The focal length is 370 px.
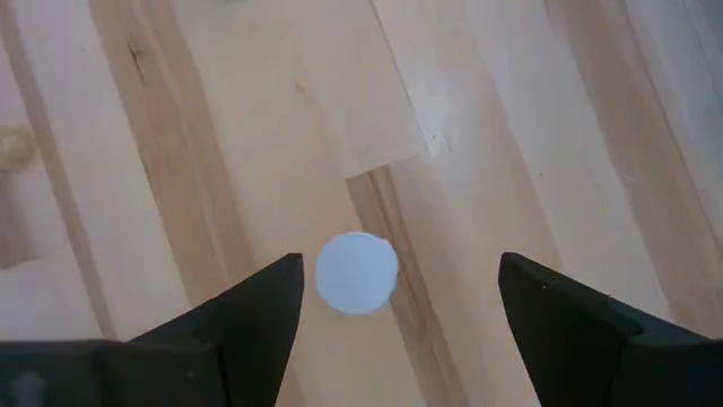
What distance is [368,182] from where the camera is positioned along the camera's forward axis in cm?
18.0

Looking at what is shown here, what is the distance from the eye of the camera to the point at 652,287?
182 mm

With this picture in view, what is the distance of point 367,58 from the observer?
0.183 metres

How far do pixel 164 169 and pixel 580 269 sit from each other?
8.32 inches

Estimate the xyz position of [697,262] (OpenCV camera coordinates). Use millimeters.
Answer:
(167, 30, 183)

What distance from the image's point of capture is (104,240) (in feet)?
0.575

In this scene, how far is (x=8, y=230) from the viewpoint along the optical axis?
174mm

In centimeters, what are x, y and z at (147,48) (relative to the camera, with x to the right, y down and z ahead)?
(-11.0, -7.8, 18.1)

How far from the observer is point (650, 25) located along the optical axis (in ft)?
0.620

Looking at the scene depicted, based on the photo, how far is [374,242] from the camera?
118 mm

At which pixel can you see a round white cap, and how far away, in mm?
(356, 271), 116 mm

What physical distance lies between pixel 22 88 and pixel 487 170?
23.3 cm

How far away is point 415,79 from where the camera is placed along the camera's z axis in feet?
0.602

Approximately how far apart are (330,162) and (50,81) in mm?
144

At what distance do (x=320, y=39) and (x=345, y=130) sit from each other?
48mm
